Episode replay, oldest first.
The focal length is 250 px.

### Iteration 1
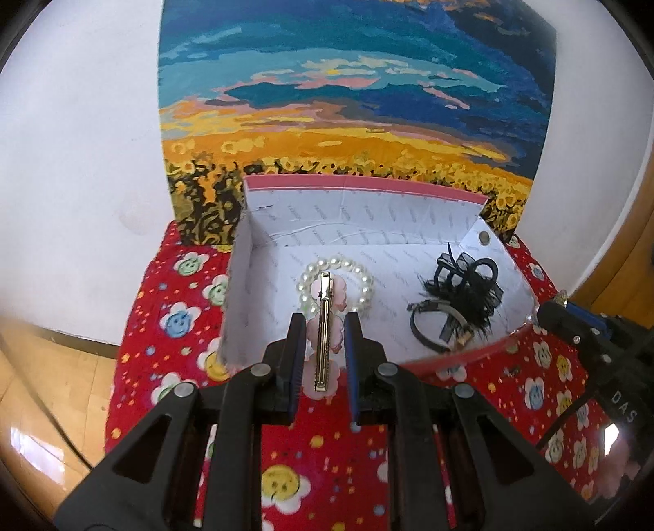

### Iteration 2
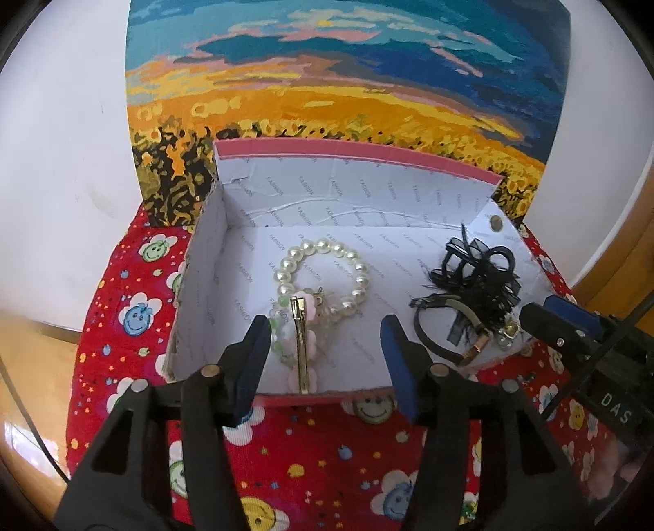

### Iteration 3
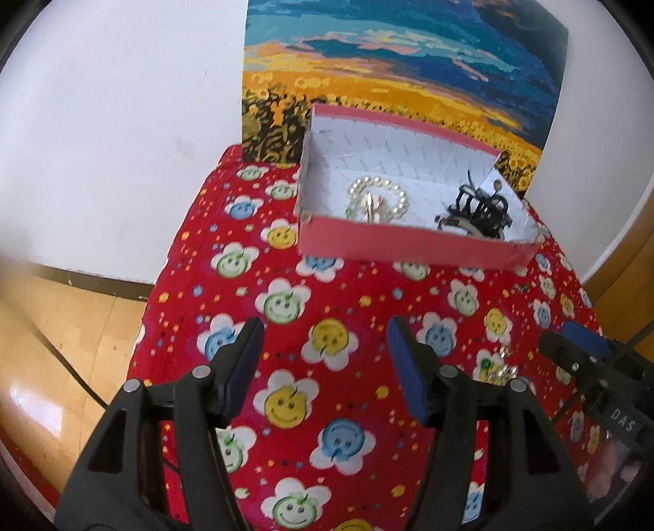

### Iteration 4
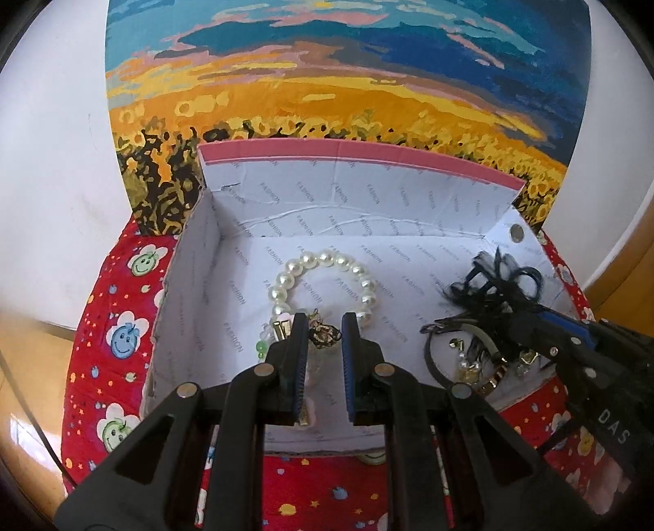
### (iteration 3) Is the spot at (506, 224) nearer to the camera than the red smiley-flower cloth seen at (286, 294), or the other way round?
The red smiley-flower cloth seen at (286, 294).

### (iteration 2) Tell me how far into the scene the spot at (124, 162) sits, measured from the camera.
20.9 cm.

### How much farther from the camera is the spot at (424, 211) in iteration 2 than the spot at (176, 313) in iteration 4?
12.6 cm.

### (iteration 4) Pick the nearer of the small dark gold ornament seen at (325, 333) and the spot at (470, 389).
The spot at (470, 389).

